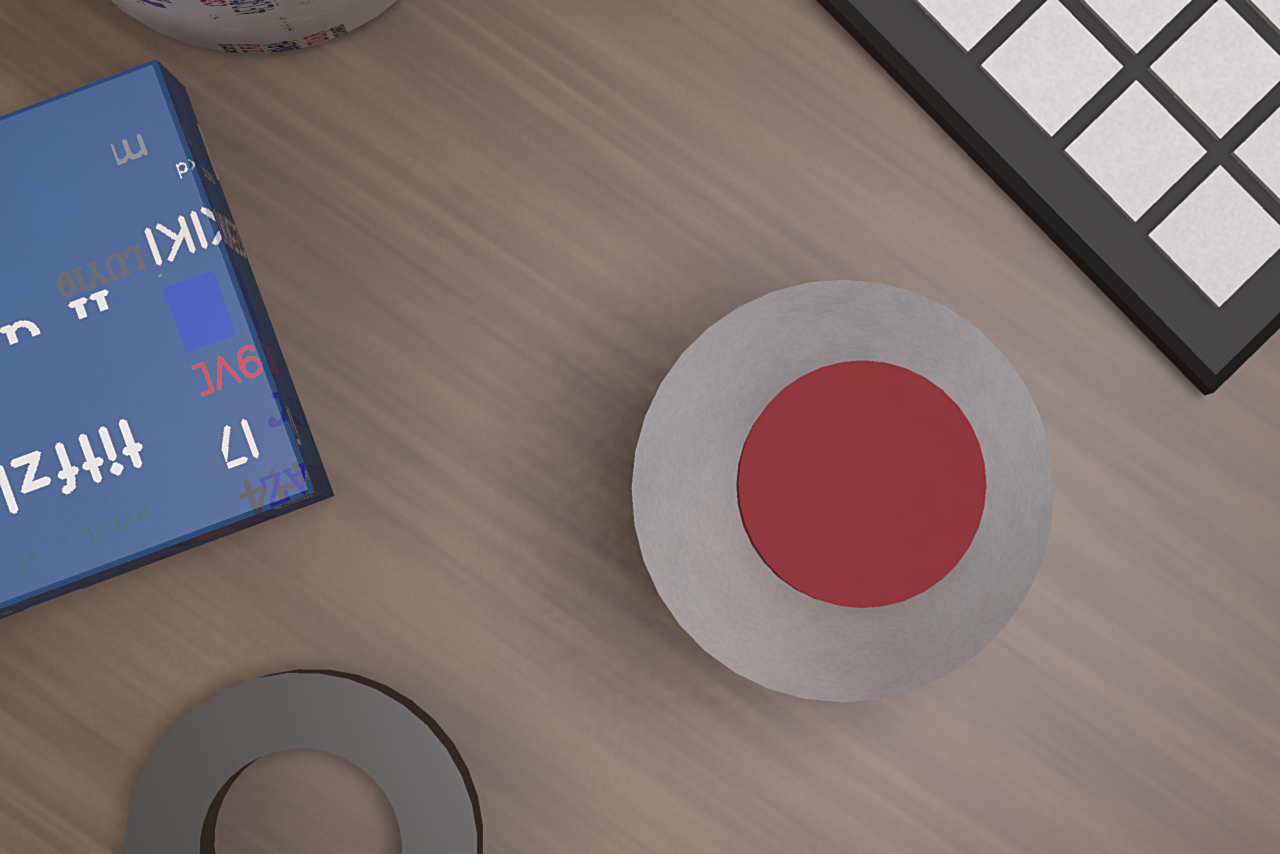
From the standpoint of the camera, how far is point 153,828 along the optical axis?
56.4 cm

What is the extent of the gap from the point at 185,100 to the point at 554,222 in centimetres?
6.3

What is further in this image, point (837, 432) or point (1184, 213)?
point (1184, 213)

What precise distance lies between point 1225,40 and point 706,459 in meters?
0.153

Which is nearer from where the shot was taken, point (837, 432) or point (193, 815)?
point (837, 432)

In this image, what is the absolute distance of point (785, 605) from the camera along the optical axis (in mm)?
457

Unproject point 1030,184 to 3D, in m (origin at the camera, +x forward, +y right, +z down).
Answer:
(0.572, 0.062, -0.039)

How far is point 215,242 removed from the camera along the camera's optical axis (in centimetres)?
55.1

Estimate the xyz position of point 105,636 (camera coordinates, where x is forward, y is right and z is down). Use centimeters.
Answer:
(58.4, -8.7, 3.4)

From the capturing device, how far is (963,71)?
573mm

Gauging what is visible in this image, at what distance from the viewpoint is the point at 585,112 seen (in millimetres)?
587

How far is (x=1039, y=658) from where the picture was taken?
0.583 metres

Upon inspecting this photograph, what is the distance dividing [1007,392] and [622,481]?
0.407ft

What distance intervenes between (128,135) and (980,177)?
0.456ft

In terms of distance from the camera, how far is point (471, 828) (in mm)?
564

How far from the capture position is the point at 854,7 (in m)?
0.573

